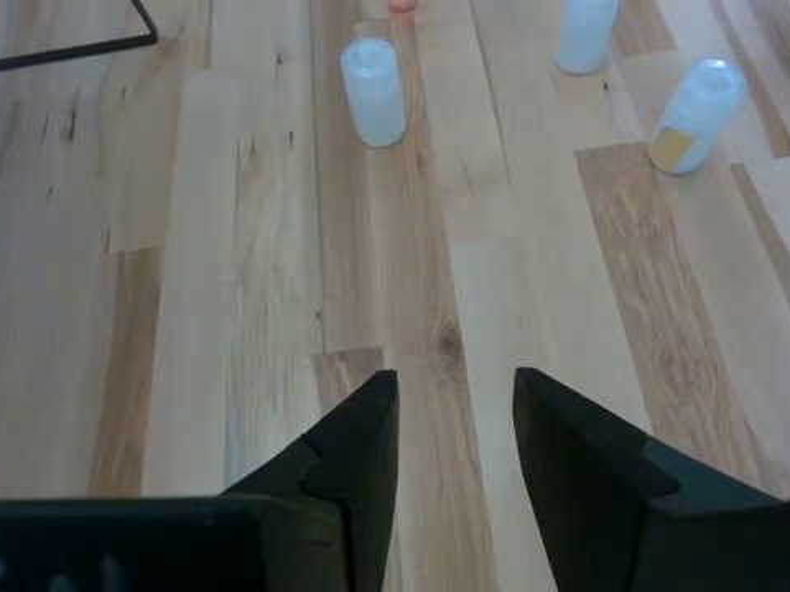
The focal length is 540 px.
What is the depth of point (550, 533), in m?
0.086
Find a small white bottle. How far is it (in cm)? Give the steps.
Location: (371, 58)
Opposite edges: (364, 40), (385, 145)
Size in pixels = sqrt((385 - 364)^2 + (145 - 40)^2) = 107 px
Real size ≈ 6.5 cm
Distance = focal length * real size / size in pixels = 540 * 6.5 / 107 = 32.8 cm
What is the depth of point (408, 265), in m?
0.315
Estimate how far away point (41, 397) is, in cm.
29.9
